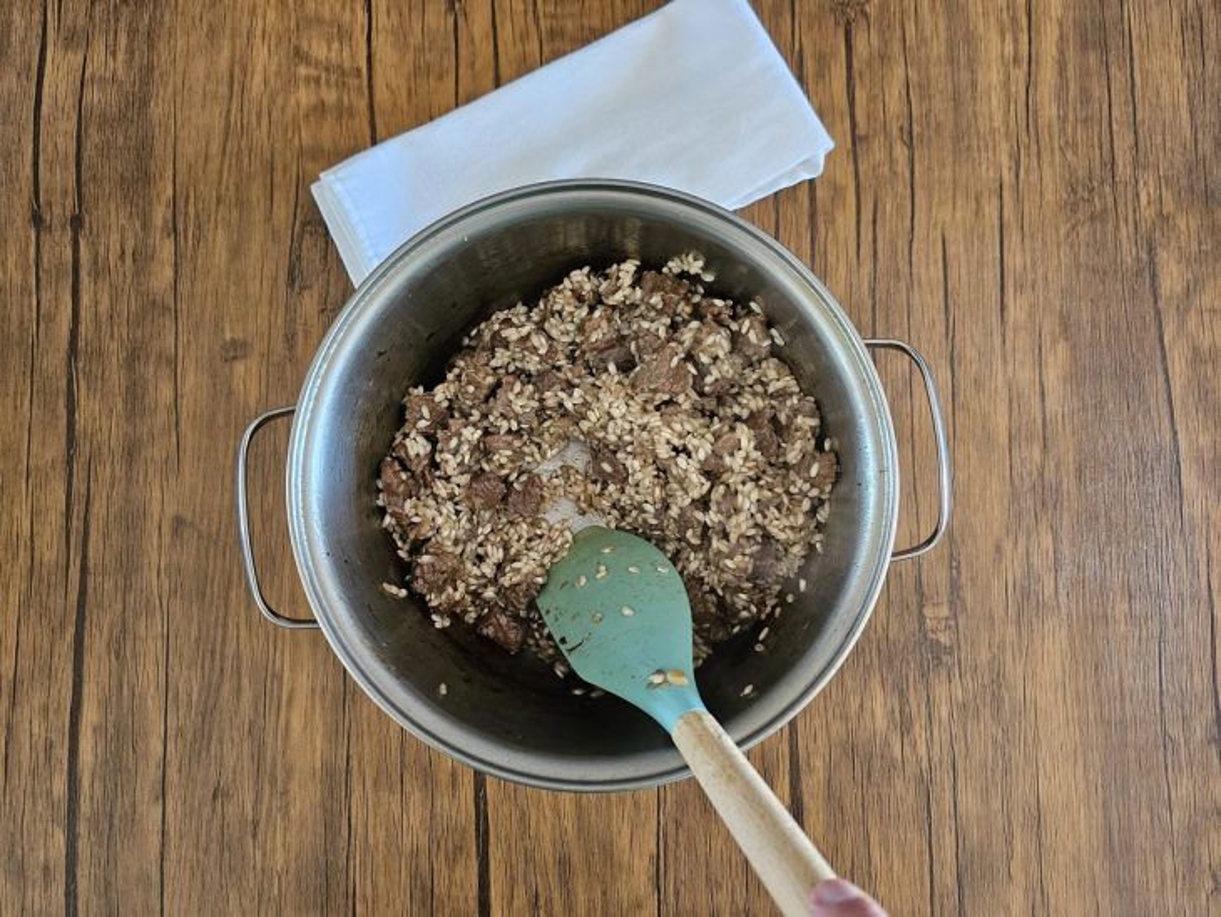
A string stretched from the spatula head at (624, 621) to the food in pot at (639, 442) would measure 90 millimetres.
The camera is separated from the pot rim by 666 millimetres.
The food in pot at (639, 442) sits 726 millimetres from the camera.
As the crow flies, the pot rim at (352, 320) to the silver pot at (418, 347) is 62 millimetres.
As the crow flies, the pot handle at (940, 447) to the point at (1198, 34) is 309 millimetres.
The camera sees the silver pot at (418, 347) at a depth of 723 millimetres.
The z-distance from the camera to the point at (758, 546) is 724 millimetres.
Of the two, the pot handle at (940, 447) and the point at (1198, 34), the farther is the point at (1198, 34).
